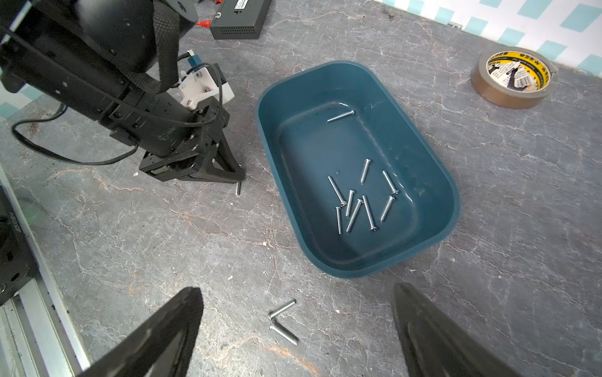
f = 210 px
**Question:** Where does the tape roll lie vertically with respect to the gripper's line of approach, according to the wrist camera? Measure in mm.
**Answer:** up by 78

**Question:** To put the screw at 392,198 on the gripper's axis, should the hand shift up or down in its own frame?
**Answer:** down

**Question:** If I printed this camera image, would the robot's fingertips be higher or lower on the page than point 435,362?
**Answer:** higher

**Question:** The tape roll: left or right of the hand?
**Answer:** right

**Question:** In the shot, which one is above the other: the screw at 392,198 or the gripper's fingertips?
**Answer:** the screw at 392,198

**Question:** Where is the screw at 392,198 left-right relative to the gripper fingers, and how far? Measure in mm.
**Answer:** right by 121

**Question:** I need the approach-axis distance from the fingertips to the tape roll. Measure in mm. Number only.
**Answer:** 289

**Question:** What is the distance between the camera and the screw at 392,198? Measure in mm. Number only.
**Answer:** 271

